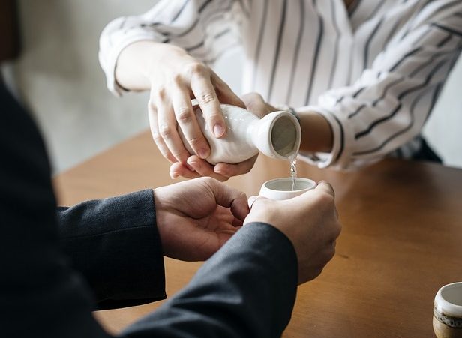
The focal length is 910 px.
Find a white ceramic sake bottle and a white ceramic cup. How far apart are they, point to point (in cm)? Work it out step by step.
White ceramic sake bottle: at (251, 136), depth ≈ 98.0 cm
White ceramic cup: at (286, 188), depth ≈ 98.7 cm
Gap in the image plane ≈ 6.8 cm
Depth gap = 98.7 - 98.0 = 0.7 cm
Distance = √(gap in the image plane² + depth gap²) = √(6.8² + 0.7²) = 6.8 cm
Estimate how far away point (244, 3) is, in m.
1.475
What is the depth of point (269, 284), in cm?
77.8
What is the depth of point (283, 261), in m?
0.799
